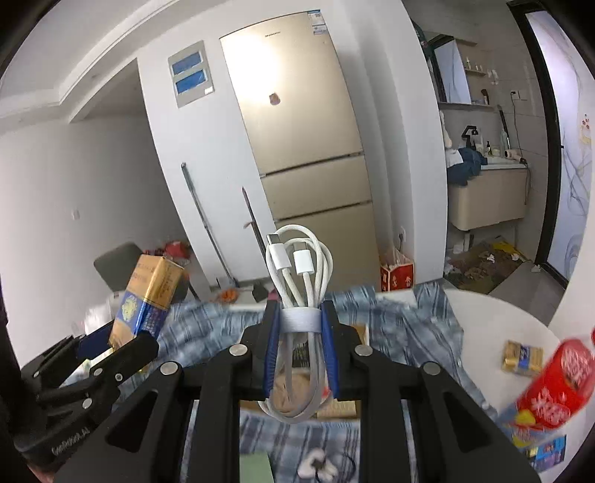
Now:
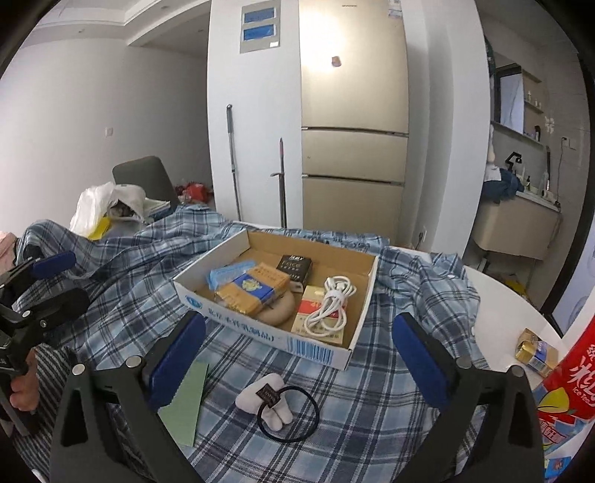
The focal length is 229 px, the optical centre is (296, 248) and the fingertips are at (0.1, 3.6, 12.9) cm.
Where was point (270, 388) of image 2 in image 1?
[317, 460]
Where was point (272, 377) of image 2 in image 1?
[316, 451]
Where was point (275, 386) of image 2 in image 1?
[320, 457]
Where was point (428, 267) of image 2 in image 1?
[412, 319]
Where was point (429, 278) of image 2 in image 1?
[414, 332]
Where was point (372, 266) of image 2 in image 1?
[364, 330]
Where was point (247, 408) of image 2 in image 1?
[306, 474]
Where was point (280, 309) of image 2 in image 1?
[301, 396]
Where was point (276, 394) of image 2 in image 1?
[322, 462]
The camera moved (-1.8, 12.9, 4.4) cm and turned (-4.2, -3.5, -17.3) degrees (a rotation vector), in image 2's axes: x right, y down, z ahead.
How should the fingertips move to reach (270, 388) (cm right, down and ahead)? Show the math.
Same point in image 1: (317, 460)
Lens distortion: too large to triangulate
Estimated depth ≈ 16.3 cm
Right of the camera ≈ -2.2 cm
Down from the camera ≈ 11.7 cm
From the fingertips = (right, down, depth) - fingertips = (-2.2, 11.7, 16.3) - (0.1, 3.6, 12.9) = (-2.3, 8.1, 3.4) cm
Is that point where the fingertips would close? no
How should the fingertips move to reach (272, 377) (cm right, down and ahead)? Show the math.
Same point in image 1: (316, 451)
Lens distortion: too large to triangulate
Estimated depth ≈ 17.4 cm
Right of the camera ≈ -2.1 cm
Down from the camera ≈ 11.2 cm
From the fingertips = (right, down, depth) - fingertips = (-2.1, 11.2, 17.4) - (0.1, 3.6, 12.9) = (-2.2, 7.6, 4.5) cm
Is that point where the fingertips would close? no
